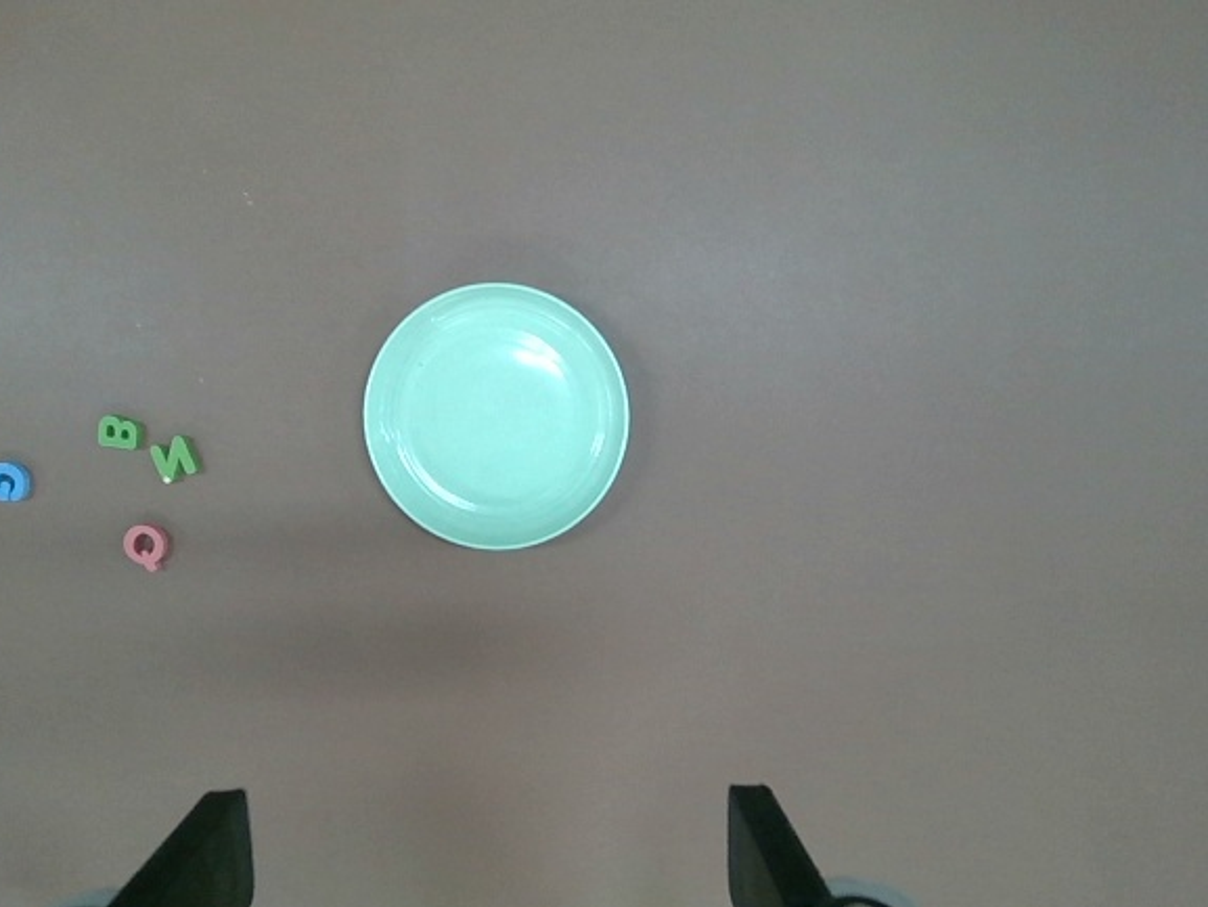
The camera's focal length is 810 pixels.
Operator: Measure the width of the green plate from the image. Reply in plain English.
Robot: 19.8 cm
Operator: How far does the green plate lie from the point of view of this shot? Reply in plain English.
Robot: I'd estimate 62.7 cm.
